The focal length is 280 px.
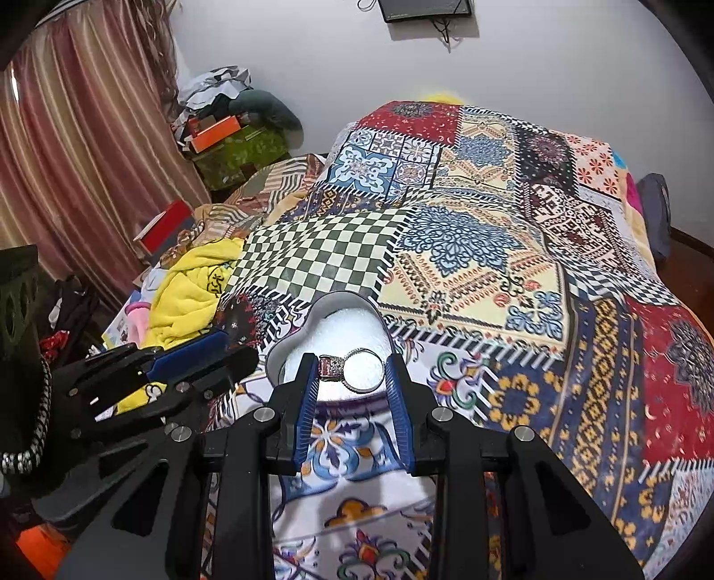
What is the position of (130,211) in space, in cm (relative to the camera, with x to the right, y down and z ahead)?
(-137.5, -52.8, 128.2)

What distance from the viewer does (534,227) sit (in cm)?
31.0

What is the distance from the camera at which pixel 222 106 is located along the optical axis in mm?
1142

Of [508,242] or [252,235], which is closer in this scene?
[508,242]

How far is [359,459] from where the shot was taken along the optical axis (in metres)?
0.170

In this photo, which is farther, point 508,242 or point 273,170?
point 273,170

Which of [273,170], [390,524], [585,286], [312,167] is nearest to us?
[390,524]

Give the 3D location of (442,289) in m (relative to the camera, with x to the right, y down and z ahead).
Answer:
(0.079, -0.005, 0.224)

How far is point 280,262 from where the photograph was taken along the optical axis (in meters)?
0.308

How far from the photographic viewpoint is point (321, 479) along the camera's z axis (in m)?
0.163

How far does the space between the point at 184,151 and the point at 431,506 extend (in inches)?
75.01

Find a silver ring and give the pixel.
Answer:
(353,369)

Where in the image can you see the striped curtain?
[80, 134]

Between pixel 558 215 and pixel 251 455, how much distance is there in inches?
21.85

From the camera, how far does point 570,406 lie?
14.6 cm

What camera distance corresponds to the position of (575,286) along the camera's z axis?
7.69 inches

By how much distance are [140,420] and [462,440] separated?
0.389 ft

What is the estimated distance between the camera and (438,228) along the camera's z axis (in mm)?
271

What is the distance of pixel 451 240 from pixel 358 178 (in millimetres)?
314
